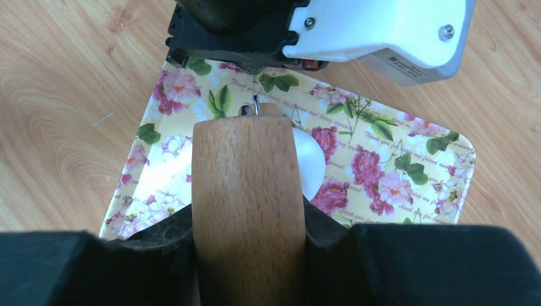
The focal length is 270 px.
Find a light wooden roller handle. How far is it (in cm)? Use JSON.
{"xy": [247, 194], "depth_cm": 7.2}
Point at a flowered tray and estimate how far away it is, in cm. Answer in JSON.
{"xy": [400, 160], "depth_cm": 26.0}
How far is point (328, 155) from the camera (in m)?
0.256
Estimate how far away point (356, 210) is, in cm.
25.5
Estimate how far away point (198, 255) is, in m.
0.077
